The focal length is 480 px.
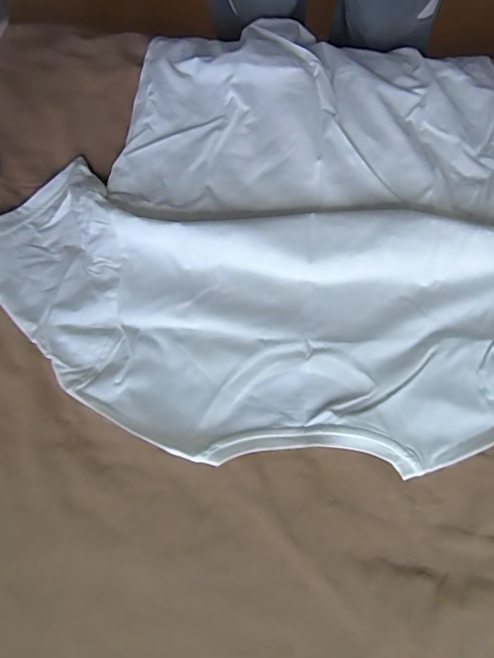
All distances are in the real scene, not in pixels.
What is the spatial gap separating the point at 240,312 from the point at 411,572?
29.9cm

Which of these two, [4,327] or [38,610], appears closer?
[38,610]

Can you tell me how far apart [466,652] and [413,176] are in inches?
18.71

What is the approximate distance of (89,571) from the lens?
0.471m

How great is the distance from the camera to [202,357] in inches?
20.36

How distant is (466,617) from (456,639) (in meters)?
0.021

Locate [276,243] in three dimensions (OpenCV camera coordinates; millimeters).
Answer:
(33, -94, 510)

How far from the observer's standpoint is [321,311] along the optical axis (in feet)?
1.717

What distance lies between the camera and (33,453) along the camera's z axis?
51.6 cm

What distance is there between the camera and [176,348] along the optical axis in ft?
1.728

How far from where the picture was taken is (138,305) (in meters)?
0.533

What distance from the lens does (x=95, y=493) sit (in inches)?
19.48

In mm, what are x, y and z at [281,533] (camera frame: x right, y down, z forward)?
(35, 188, 472)

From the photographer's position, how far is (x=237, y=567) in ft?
1.533

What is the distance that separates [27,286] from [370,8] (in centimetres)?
58.6

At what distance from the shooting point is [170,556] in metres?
0.474

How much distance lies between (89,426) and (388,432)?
0.301 meters

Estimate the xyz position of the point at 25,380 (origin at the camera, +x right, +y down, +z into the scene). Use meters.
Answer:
(-0.228, 0.050, 0.544)

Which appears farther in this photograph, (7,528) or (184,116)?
(184,116)

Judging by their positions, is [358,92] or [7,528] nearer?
[7,528]

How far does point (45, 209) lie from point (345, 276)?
0.363 meters
